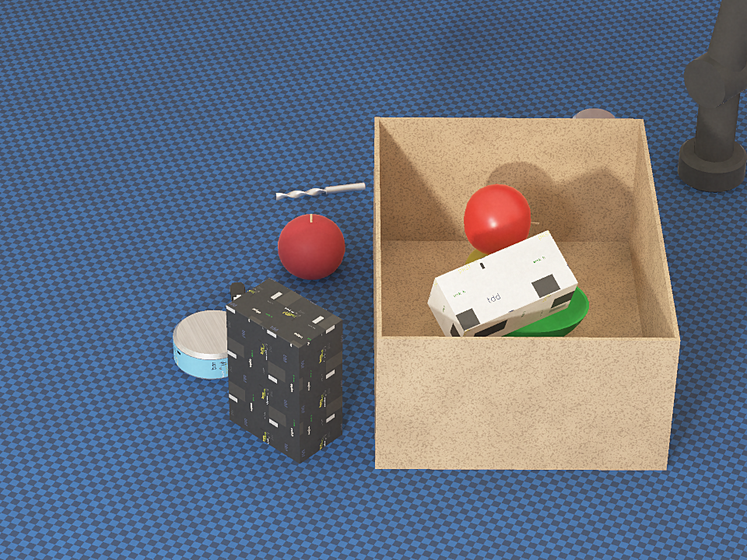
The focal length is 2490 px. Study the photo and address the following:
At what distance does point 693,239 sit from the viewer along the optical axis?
2892 mm

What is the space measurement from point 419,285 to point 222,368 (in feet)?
0.896

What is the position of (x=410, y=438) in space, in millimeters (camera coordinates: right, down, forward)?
(38, 161, 2539)

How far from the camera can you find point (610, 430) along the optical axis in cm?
253.4

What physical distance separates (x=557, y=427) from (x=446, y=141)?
41.7 centimetres

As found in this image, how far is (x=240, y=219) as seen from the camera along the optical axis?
9.558ft

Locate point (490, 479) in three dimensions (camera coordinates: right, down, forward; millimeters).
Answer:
(120, 204, 2552)

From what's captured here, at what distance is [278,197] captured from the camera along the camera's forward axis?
9.653 ft

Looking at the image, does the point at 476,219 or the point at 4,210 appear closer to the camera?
the point at 476,219

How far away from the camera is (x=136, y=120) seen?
10.100 feet

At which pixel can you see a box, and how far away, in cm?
(285, 369), 250.9 cm

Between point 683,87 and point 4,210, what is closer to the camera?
point 4,210

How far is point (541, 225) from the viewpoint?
2866 mm

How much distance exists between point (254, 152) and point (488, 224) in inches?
17.42

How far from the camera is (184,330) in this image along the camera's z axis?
8.815 feet

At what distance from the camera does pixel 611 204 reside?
9.347 ft

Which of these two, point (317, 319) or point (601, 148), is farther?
point (601, 148)

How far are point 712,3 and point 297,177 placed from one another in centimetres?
68.5
